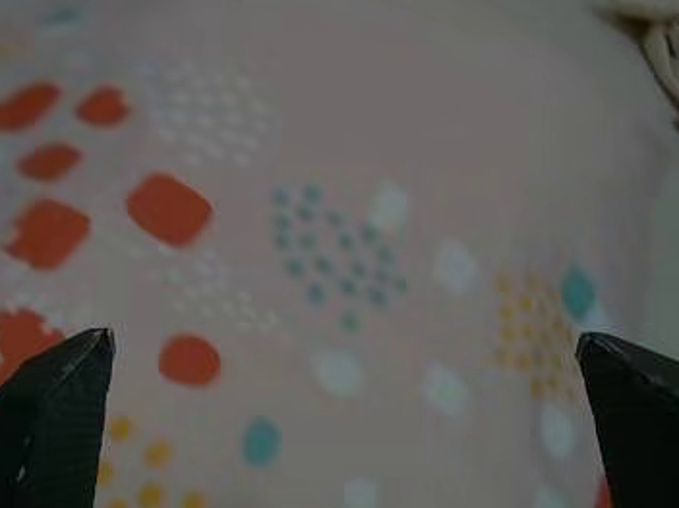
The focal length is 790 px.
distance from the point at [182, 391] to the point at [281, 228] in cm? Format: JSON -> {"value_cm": 8.0}
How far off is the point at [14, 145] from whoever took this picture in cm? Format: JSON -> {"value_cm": 29.4}
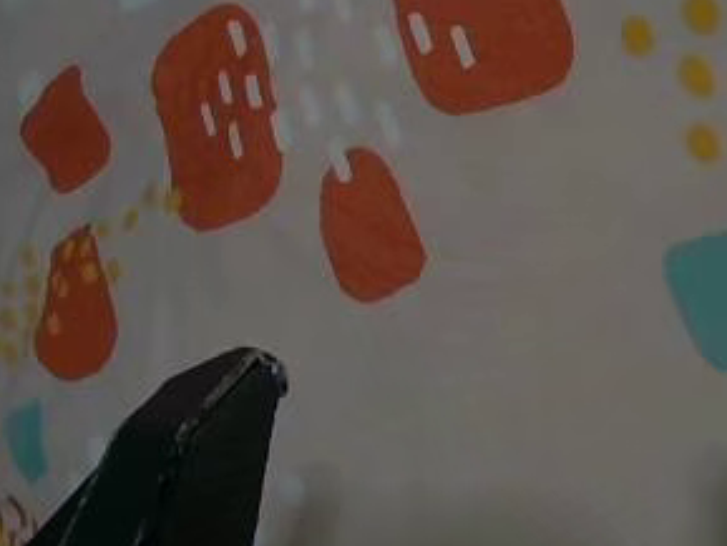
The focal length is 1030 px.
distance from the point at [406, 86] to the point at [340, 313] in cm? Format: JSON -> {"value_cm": 4.7}
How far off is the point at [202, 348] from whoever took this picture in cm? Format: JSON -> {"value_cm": 22.4}
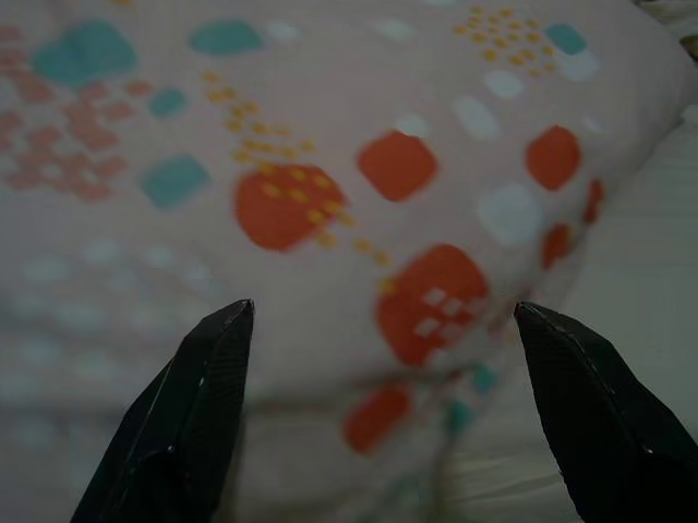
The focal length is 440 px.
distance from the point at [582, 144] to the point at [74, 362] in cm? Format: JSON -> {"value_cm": 21.1}
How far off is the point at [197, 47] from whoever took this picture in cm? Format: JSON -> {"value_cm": 16.9}
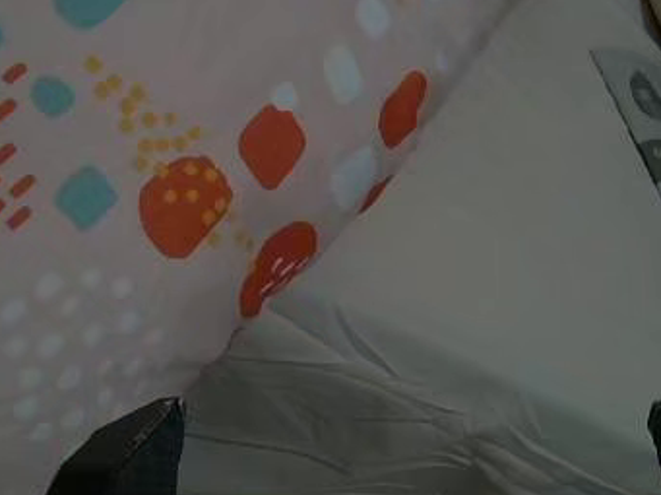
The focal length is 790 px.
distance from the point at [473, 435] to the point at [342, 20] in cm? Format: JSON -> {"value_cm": 26.4}
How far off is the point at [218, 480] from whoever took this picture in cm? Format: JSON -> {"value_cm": 56.2}
